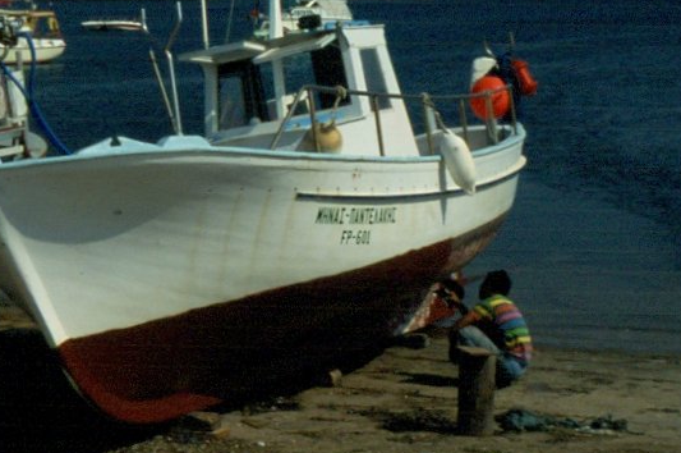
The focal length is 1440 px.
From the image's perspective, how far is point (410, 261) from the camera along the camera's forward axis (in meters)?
13.5

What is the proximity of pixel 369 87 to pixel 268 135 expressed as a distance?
116 cm

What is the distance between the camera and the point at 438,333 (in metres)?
15.8

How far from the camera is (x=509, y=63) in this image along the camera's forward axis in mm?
19129

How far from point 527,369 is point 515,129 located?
463cm

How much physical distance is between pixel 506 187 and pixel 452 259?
6.52 ft

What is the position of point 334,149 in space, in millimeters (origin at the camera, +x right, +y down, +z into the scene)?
(-56, -678, 12642)

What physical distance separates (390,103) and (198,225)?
14.0 ft

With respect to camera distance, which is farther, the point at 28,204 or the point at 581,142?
the point at 581,142

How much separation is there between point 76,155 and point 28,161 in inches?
13.6

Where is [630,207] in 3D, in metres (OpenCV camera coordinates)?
(5.73, -0.37, 28.49)

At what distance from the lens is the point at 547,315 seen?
59.0 ft

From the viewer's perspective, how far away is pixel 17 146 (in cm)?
1735

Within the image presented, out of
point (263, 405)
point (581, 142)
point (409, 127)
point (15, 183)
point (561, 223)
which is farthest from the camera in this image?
point (581, 142)

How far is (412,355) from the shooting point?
579 inches

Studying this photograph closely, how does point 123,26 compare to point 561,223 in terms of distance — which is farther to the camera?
point 561,223

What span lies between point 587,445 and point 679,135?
32255mm

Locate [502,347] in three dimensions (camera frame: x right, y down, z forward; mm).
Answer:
(1427, 1062, 12678)

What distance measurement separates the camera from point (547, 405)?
40.5 ft

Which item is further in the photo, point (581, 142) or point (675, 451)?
point (581, 142)

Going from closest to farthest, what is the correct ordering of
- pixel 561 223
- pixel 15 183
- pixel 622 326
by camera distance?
pixel 15 183
pixel 622 326
pixel 561 223

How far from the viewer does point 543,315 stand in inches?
708

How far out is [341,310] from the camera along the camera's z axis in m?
12.7
